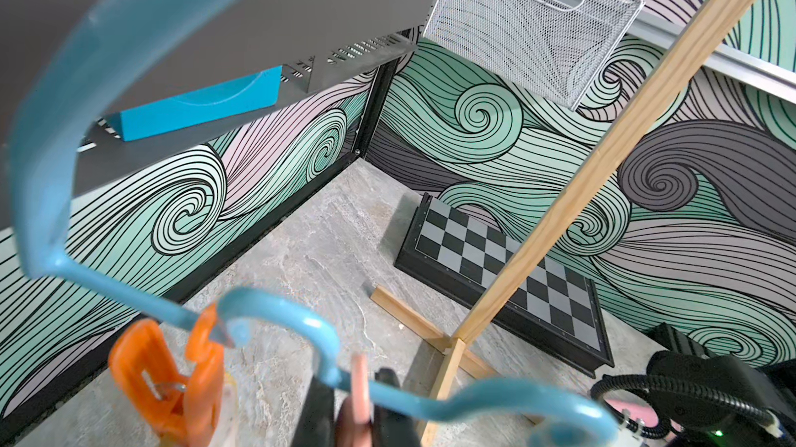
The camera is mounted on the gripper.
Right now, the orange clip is 2.1 inches from the gripper tips.
